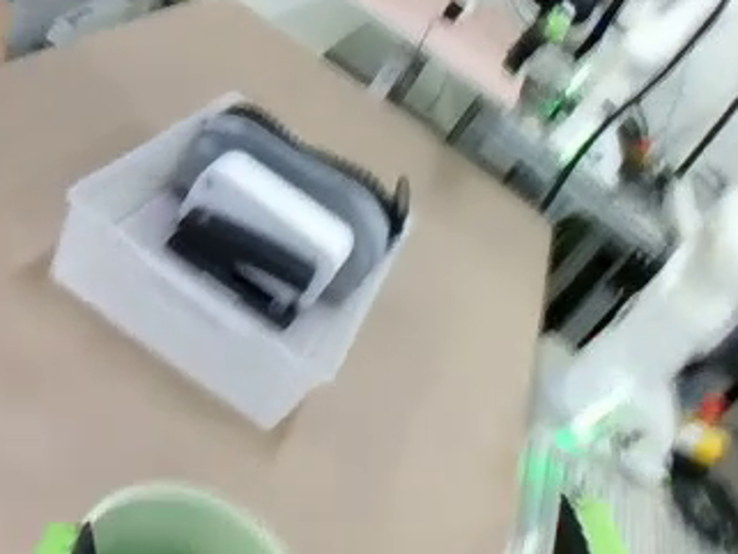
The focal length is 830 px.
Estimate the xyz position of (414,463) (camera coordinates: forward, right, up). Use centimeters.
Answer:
(63.3, 3.7, -14.3)

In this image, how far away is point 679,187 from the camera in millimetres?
2303

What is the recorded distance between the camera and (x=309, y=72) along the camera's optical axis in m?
1.082

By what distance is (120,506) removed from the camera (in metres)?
0.273

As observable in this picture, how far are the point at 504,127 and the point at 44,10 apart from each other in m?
1.417

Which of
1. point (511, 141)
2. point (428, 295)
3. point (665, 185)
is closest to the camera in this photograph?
point (428, 295)

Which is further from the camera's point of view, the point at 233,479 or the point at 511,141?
the point at 511,141

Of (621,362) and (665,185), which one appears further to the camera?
(665,185)

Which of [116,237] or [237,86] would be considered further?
[237,86]

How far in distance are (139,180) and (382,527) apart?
1.045 feet

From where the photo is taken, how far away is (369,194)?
26.77 inches

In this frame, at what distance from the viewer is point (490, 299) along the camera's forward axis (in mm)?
898

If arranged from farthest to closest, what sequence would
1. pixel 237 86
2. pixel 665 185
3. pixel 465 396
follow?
pixel 665 185, pixel 237 86, pixel 465 396

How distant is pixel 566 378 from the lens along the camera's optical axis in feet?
3.572

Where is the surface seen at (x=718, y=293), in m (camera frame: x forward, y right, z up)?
(0.960, 0.428, -0.019)

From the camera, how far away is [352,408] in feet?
2.090

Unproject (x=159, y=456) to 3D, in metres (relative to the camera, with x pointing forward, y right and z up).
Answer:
(0.498, -0.128, -0.112)

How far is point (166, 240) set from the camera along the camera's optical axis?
0.658 meters

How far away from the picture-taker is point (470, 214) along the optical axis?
1.031 metres

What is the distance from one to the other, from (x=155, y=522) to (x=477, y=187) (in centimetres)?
87.5

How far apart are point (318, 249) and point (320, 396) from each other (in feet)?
0.377

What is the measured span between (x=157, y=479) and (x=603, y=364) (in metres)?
0.709

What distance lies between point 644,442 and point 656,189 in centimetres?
143.8
